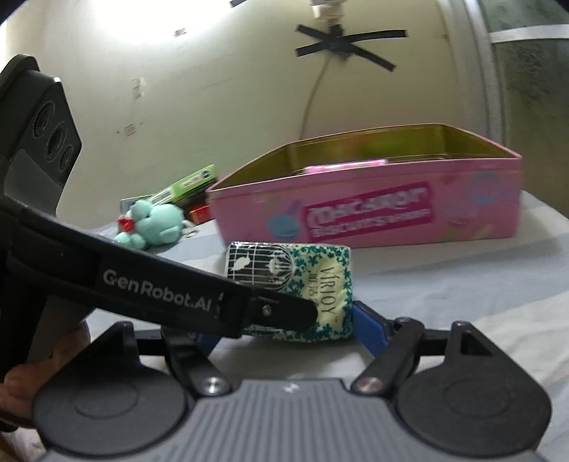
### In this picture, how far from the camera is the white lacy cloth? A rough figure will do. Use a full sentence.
I don't see a white lacy cloth.

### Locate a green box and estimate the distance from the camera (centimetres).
[192, 183], 38 centimeters

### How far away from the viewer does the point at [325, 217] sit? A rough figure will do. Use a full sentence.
The range from the camera to the point at [325, 217] is 23 centimeters.

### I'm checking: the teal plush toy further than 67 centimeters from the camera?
no

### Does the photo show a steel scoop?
no

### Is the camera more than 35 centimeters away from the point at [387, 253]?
no

